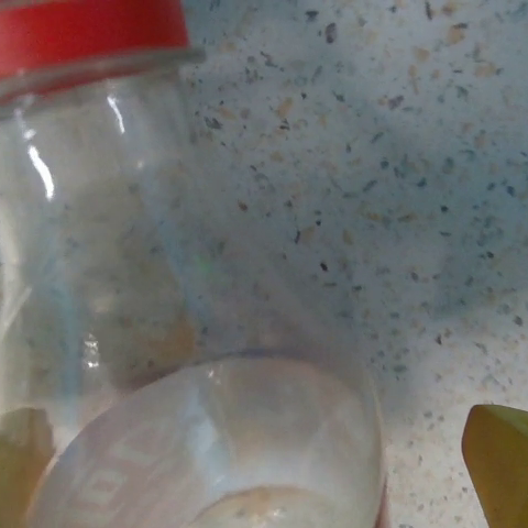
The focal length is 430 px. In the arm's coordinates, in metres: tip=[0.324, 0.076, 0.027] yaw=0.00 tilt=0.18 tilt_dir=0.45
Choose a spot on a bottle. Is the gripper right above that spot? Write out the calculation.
Bottle: at (175, 391)
Where the gripper would land: (252, 417)
Gap right in the image ≈ -0.017 m
Gap up in the image ≈ 0.007 m
Image right, in the arm's axes = (cos(yaw), sin(yaw)) = (cos(0.00), sin(0.00)) = (1.000, 0.000)
Image up, in the arm's axes = (-sin(yaw), cos(yaw)) = (0.000, 1.000)
Move = gap right × image right + gap up × image up = -0.017 × (1.000, 0.000) + 0.007 × (0.000, 1.000) = (-0.017, 0.007) m
Goal = tip + move = (0.324, 0.076) + (-0.017, 0.007) = (0.307, 0.083) m
Length of the move = √((-0.017)² + 0.007²) = 0.018 m
Lined up (within 0.02 m)? 0.018 < 0.02, so yes
